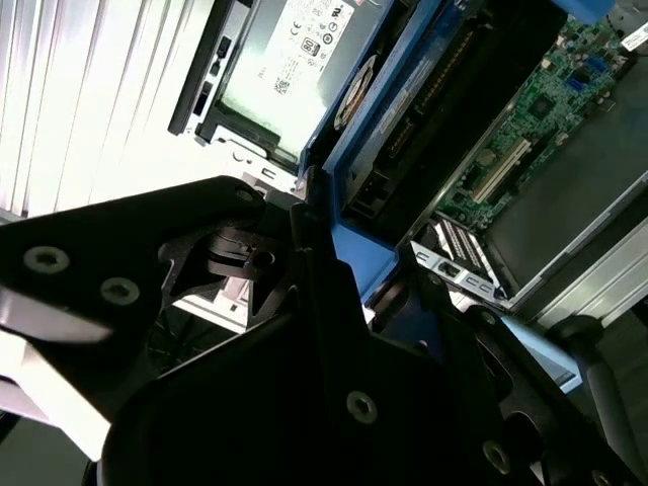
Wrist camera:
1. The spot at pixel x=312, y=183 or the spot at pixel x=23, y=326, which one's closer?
The spot at pixel x=23, y=326.
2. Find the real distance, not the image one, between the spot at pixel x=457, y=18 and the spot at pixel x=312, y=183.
~70 mm.
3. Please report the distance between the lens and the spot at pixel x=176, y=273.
~96 mm.
